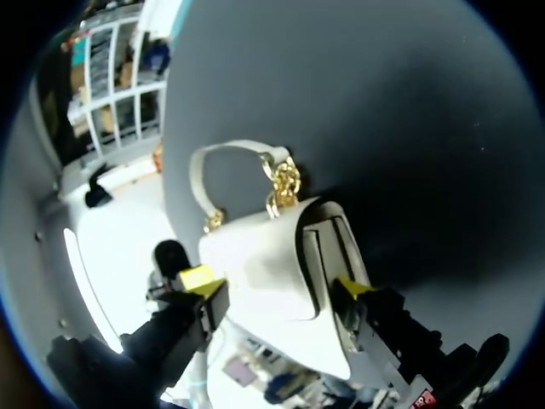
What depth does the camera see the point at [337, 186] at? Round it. About 4 in.
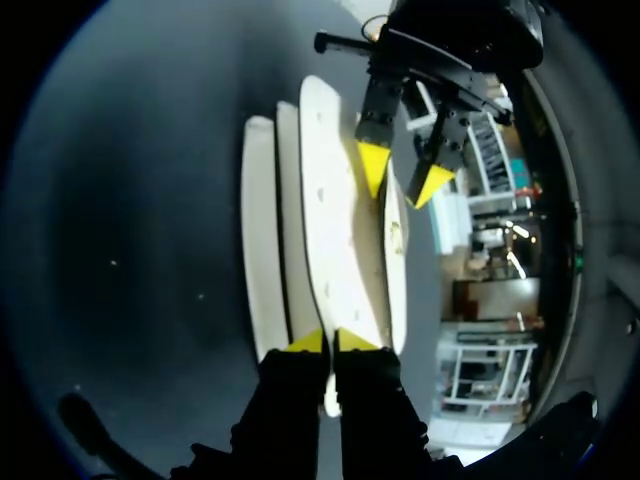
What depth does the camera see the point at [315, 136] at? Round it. About 4 in.
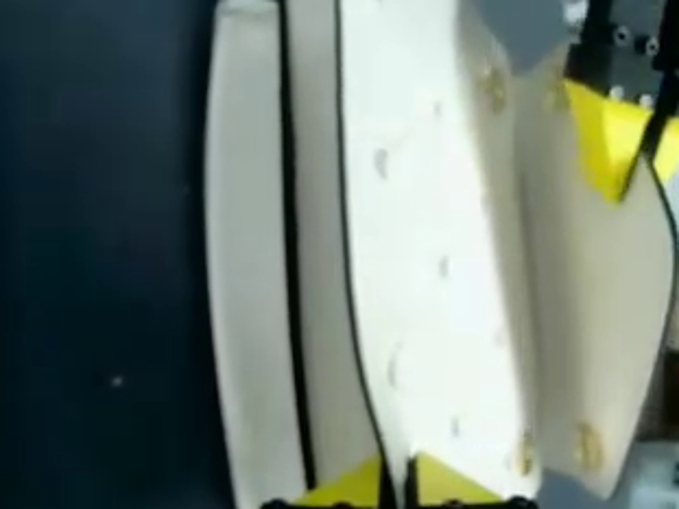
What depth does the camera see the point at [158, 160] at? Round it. About 5 in.
